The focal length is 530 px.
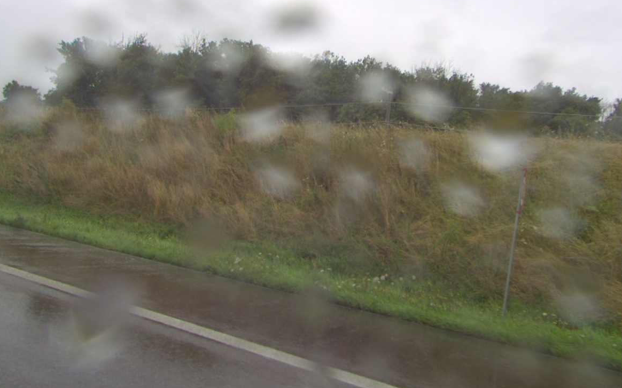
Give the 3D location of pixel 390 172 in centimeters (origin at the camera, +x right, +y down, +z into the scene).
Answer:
(247, -63, 1642)

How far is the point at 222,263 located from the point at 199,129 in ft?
39.8

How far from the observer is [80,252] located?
11044 mm

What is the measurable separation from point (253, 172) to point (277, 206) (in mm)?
2008

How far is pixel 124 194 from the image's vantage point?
56.7ft

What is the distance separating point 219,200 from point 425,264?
7.17 meters

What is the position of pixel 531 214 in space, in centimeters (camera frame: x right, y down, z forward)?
(527, 47, 1274)

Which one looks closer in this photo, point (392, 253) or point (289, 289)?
point (289, 289)

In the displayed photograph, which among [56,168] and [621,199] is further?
[56,168]

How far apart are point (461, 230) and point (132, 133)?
49.1 ft

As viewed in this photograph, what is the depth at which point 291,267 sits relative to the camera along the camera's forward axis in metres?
12.4

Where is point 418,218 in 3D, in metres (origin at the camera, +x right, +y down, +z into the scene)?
(2.80, 0.61, 13.84)

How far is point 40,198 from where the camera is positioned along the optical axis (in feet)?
61.6

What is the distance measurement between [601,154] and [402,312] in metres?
9.40

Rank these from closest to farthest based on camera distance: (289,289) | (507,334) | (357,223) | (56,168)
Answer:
(507,334) < (289,289) < (357,223) < (56,168)

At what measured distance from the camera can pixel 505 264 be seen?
11527 mm

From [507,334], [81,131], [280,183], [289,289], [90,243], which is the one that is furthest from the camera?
[81,131]

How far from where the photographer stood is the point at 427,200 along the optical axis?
14.4 metres

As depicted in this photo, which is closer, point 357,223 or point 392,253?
point 392,253

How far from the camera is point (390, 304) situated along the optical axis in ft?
29.3

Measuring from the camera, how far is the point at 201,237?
14.4m

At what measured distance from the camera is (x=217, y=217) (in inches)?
619

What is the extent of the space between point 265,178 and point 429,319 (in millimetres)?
9642
